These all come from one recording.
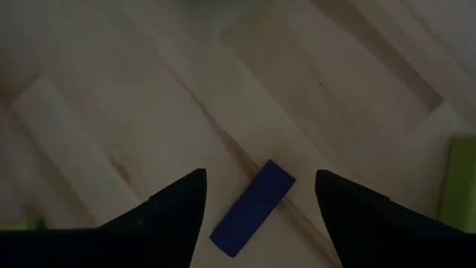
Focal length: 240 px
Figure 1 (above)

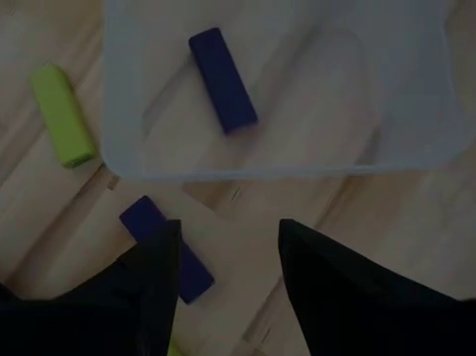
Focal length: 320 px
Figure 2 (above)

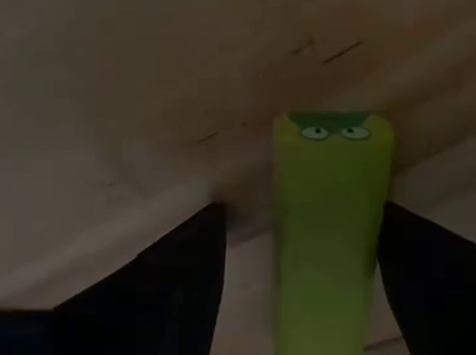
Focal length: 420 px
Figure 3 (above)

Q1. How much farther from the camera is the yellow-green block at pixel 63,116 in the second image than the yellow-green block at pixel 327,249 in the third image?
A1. 0.135 metres

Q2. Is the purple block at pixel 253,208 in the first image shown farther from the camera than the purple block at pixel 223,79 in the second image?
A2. no

